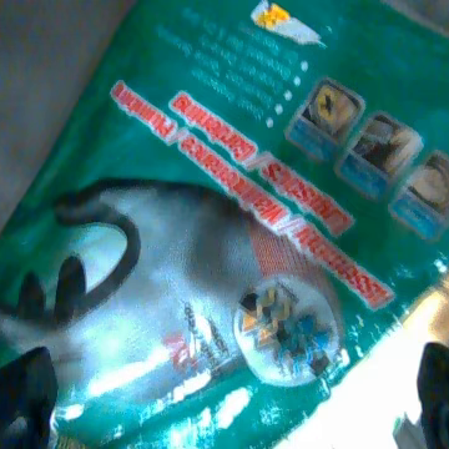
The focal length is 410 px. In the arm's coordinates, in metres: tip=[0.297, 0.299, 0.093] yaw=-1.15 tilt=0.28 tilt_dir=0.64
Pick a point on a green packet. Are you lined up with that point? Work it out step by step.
Green packet: pixel (203, 301)
Going straight down, the gripper lands at: (243, 316)
Gap right in the picture ≈ -0.013 m
Gap up in the picture ≈ 0.003 m
Picture right, in the arm's axes = (cos(yaw), sin(yaw)) = (cos(-1.15), sin(-1.15)) = (0.408, -0.913)
Picture up, in the arm's axes = (-sin(yaw), cos(yaw)) = (0.913, 0.408)
Move = gap right · picture right + gap up · picture up = -0.013 · (0.408, -0.913) + 0.003 · (0.913, 0.408) = (-0.003, 0.013) m
Target = tip + move = (0.297, 0.299) + (-0.003, 0.013) = (0.294, 0.312) m
Distance to move = √((-0.003)² + 0.013²) = 0.013 m
Lined up (within 0.02 m)? 0.013 < 0.02, so yes
